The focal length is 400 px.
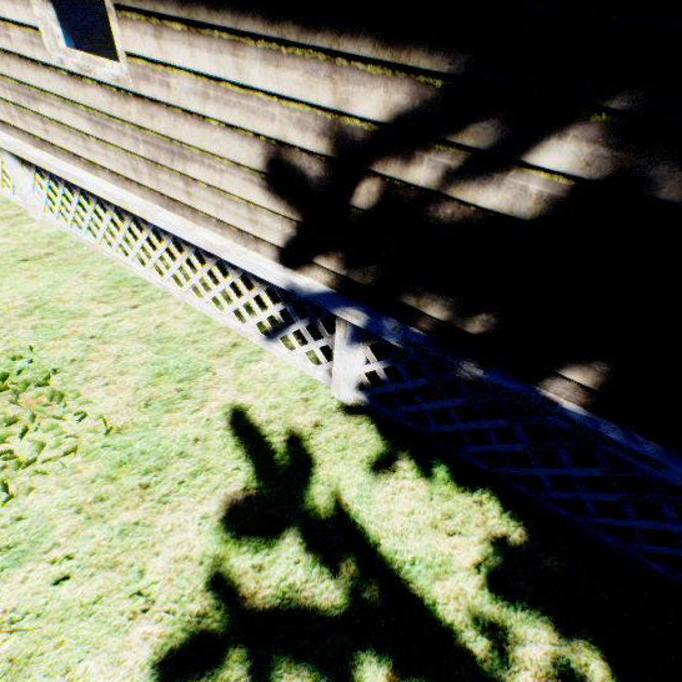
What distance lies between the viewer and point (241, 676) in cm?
204

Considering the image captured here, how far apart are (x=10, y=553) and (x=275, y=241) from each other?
2554mm

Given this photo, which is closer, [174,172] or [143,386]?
[174,172]

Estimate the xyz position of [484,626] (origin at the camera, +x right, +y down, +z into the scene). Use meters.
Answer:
(0.84, 1.68, 2.26)

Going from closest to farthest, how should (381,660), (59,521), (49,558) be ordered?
(381,660)
(49,558)
(59,521)

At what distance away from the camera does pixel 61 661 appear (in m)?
2.05

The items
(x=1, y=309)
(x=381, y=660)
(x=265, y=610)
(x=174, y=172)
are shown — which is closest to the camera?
(x=381, y=660)

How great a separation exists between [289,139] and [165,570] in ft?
8.78

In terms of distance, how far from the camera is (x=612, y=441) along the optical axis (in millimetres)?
2012

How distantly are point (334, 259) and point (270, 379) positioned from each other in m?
1.42

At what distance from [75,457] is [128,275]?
2.42m

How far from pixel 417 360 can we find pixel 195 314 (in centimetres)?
253

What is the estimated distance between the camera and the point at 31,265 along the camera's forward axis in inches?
185

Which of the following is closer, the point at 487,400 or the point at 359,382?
the point at 487,400

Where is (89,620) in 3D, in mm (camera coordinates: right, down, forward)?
(-1383, 1539, 2191)

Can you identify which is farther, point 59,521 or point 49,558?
point 59,521

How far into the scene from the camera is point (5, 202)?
5.77 meters

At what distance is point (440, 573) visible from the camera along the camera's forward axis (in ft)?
8.08

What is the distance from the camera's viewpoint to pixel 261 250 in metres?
3.08

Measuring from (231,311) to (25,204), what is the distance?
12.1ft

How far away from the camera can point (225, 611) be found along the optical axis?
2253mm

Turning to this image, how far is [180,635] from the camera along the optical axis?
7.08 feet

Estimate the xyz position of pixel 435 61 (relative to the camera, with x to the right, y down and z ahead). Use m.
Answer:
(0.41, -1.19, 1.75)
